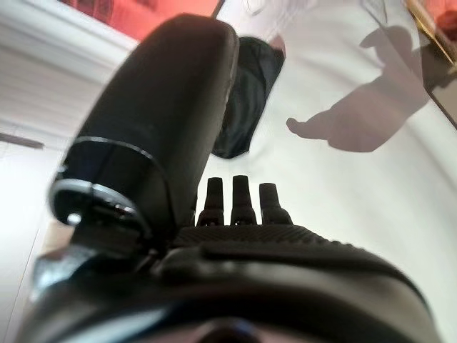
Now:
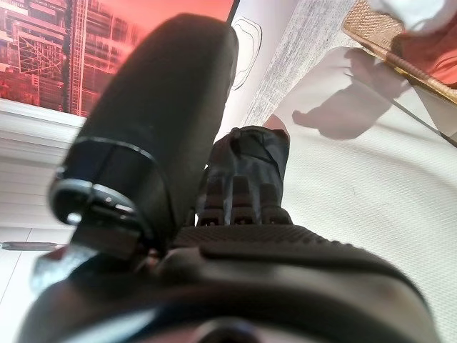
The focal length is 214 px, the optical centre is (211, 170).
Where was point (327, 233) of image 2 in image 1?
[288, 147]
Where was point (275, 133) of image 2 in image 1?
[272, 50]
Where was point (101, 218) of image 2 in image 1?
on the gripper
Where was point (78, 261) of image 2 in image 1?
on the gripper
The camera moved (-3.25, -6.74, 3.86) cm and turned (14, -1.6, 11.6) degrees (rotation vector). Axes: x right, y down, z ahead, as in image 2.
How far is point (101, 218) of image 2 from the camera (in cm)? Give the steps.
Same point in image 1: it moves with the camera, so can't triangulate
Estimated depth ≈ 5.8 cm
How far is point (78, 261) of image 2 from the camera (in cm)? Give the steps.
Same point in image 1: it moves with the camera, so can't triangulate
Estimated depth ≈ 5.3 cm
